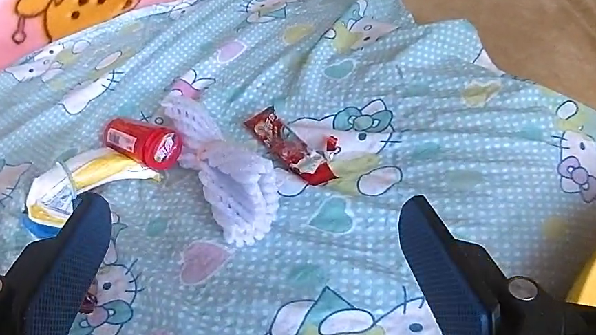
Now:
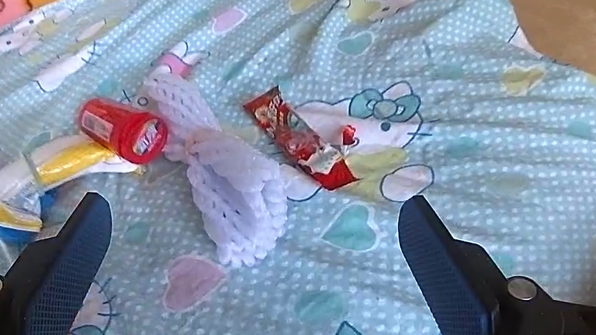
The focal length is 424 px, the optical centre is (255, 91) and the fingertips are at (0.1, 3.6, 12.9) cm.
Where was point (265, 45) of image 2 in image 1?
[263, 72]
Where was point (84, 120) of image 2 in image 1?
[110, 135]
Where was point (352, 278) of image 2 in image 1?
[332, 253]
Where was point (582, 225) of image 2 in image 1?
[530, 212]
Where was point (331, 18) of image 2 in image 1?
[319, 48]
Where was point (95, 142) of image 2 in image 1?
[119, 153]
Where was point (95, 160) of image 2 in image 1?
[120, 168]
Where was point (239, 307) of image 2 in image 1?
[242, 279]
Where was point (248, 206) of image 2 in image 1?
[247, 194]
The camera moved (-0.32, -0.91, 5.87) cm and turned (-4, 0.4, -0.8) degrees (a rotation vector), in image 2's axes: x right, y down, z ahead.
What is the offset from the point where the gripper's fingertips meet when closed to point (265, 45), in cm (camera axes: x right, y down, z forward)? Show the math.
Same point in image 1: (263, 72)
Lens distortion: small
With the camera's turn undone = (263, 72) rotated by (4, -0.4, 0.8) degrees = (261, 42)
Shift in x = 261 - 265 = -4 px, too small to triangulate
Estimated depth ≈ 34.5 cm
Right of the camera = (x - centre x) × depth / focal length = (265 - 255) × 34.5 / 424 = 0.8 cm
Down from the camera = (y - centre y) × depth / focal length = (45 - 91) × 34.5 / 424 = -3.7 cm
Offset = (right, down, depth) - fingertips = (0.8, -3.7, 34.5) - (0.1, 3.6, 12.9) = (0.7, -7.3, 21.6) cm
Is that point where the fingertips would close? no
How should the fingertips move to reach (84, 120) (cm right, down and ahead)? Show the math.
Same point in image 1: (110, 135)
Lens distortion: too large to triangulate
Estimated depth ≈ 29.5 cm
Right of the camera ≈ -12.6 cm
Down from the camera ≈ 2.1 cm
Offset = (right, down, depth) - fingertips = (-12.6, 2.1, 29.5) - (0.1, 3.6, 12.9) = (-12.7, -1.5, 16.6) cm
Is that point where the fingertips would close? no
